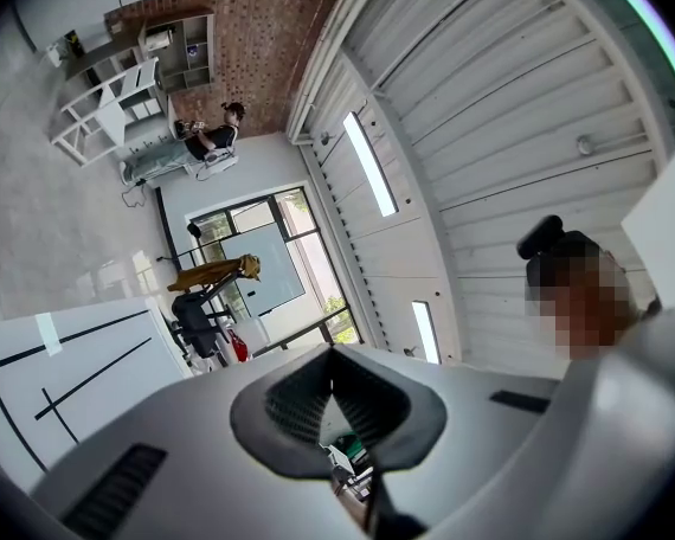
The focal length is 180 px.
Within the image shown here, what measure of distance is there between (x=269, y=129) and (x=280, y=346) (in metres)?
3.732

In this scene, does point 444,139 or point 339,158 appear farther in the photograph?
point 339,158

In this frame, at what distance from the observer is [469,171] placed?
1111mm

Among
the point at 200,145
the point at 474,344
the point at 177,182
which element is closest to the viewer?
the point at 200,145

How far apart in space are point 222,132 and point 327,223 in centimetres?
205.2

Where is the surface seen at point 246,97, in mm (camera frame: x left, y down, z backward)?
(1159, -2257, -1576)

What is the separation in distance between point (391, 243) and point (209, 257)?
2677 millimetres

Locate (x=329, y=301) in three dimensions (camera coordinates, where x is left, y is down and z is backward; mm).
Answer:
(139, 582, -3290)

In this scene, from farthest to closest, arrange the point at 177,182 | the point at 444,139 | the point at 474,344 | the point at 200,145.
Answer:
the point at 177,182 > the point at 474,344 > the point at 200,145 > the point at 444,139

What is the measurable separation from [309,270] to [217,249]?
1584mm

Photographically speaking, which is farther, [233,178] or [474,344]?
[233,178]

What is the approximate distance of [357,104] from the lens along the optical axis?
1.586 m

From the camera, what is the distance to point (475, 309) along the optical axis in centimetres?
155.8

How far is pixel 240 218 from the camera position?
8.803 feet

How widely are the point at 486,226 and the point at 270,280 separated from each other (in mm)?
2395

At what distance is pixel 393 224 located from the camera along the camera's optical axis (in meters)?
2.056

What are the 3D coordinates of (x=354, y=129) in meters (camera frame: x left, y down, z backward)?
(-0.186, -1.349, -1.443)

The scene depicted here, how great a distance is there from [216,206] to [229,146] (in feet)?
3.508

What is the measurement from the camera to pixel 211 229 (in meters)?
2.489

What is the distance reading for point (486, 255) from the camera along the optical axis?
129.0 centimetres

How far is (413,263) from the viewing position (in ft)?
6.717

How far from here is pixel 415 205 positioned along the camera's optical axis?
169.3 cm
